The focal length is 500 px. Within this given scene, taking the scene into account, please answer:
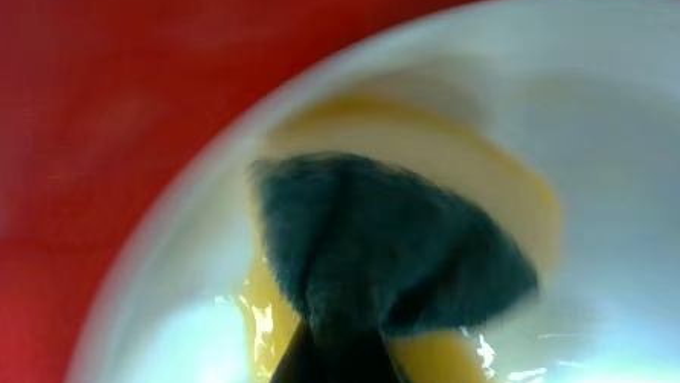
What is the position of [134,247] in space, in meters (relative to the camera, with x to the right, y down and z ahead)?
(-0.043, 0.012, 0.104)

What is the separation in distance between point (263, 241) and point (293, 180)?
1.4 centimetres

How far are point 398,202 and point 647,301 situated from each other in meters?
0.065

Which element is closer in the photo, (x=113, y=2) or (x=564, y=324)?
(x=113, y=2)

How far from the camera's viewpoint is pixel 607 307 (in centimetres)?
11.6

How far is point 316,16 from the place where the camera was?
0.096 metres

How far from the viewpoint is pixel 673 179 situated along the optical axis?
10.9cm

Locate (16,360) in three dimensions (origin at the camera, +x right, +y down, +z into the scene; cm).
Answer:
(-6.9, 3.6, 10.6)

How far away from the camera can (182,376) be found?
0.108 metres

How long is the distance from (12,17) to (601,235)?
0.132 m

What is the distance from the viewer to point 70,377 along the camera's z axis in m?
0.108

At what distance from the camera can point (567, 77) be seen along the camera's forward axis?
0.333ft

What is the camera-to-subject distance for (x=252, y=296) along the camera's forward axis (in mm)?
105

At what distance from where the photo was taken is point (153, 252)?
104 mm

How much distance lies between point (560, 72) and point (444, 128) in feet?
0.087
